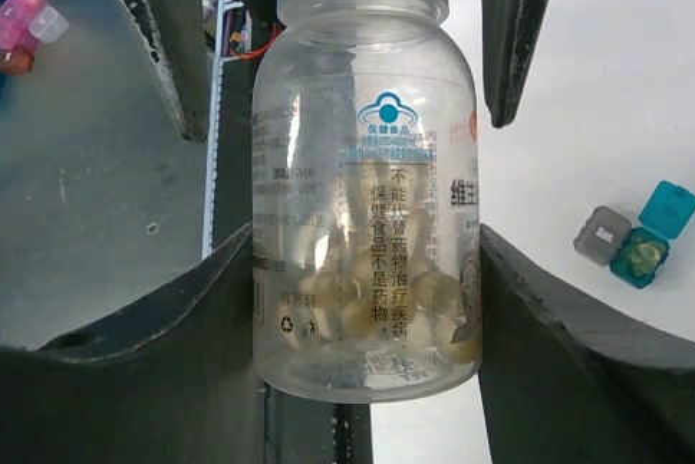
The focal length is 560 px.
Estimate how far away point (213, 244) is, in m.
0.531
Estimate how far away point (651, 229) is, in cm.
40.2
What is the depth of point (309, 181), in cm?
11.0
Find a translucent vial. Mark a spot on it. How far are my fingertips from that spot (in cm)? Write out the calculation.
Where the fingertips would meet: pixel (369, 235), depth ≈ 14.9 cm
Translucent vial: pixel (365, 168), depth ≈ 10.8 cm
Ahead = object depth - fingertip depth = 10.8 - 14.9 = -4.1 cm
Right of the fingertips ≈ 0.0 cm
Down from the fingertips ≈ -1.7 cm
Straight-line distance = √(ahead² + right² + down²) = √((-4.1)² + 0.0² + (-1.7)²) = 4.4 cm
